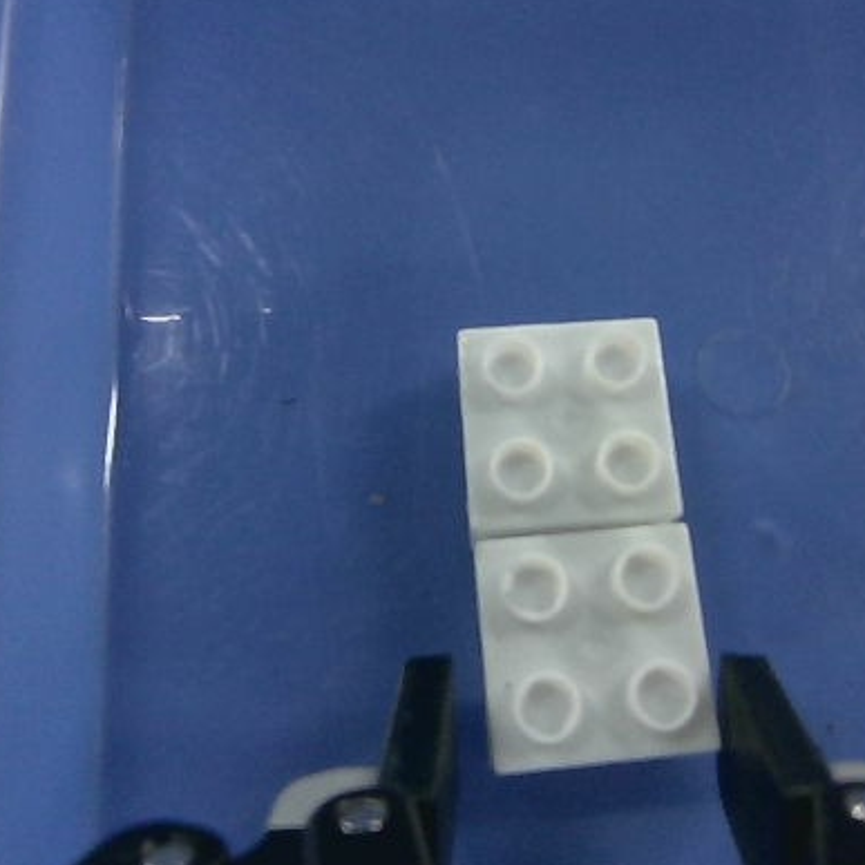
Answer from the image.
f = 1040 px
**Question:** need to line the fingers up with the blue tray near [14, 367], which way, left or right?
**Answer:** Left.

**Question:** Depth to the blue tray near [14, 367], please.
**Answer:** 161 millimetres.

**Question:** Per the end effector's camera, does it need to go up or down to point at the blue tray near [14, 367]?
**Answer:** Up.

